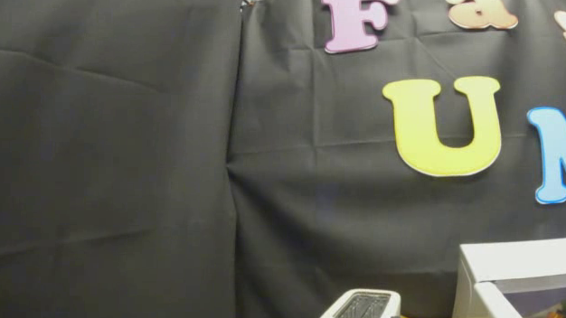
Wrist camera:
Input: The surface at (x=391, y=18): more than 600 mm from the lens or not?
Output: Yes
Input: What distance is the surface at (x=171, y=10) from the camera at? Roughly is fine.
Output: 792 mm
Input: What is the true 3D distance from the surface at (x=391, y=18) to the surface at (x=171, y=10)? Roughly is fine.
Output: 768 mm
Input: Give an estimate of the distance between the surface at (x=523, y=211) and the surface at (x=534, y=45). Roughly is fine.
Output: 656 mm
